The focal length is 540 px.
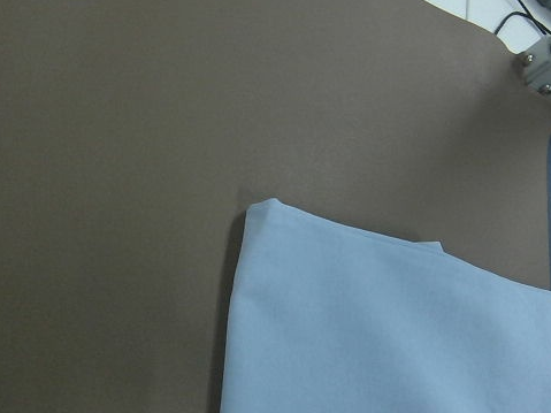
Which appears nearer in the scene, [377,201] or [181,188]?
[181,188]

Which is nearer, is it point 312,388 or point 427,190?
point 312,388

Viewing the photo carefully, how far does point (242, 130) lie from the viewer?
0.272 metres

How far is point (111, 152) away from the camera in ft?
0.773

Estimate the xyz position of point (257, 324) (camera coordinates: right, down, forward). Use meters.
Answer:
(-0.008, 0.052, 0.233)

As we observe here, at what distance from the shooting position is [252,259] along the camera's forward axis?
0.245m

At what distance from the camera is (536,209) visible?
0.351 metres

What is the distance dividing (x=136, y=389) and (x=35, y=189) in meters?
0.089

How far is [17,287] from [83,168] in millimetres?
56

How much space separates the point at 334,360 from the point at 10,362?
0.436ft

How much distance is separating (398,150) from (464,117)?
0.069 meters

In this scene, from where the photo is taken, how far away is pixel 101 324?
8.12 inches

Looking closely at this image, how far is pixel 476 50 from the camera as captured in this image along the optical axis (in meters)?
0.388

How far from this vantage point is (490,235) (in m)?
0.322

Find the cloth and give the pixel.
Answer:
(420, 371)

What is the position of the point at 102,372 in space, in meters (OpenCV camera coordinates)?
(-0.065, 0.062, 0.200)

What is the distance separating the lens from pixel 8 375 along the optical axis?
0.186 metres

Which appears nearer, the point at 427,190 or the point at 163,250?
the point at 163,250
